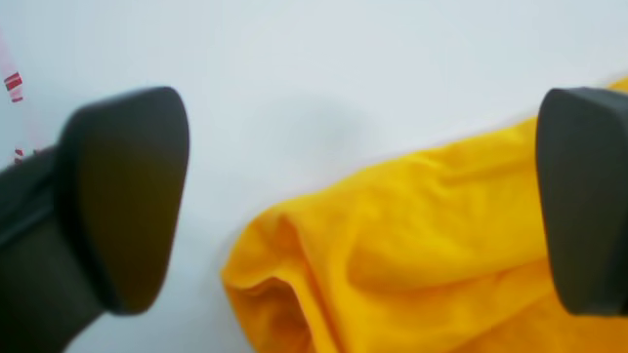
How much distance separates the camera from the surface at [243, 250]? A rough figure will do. roughly 9 inches
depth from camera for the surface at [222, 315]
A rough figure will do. roughly 10 inches
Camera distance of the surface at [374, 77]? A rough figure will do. roughly 9 inches
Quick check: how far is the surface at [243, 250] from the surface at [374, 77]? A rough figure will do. roughly 4 inches
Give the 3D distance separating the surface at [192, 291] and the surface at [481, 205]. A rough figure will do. roughly 5 inches
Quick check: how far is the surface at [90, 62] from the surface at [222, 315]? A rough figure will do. roughly 6 inches
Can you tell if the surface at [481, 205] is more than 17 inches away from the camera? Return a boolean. false
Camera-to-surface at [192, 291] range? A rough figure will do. roughly 10 inches
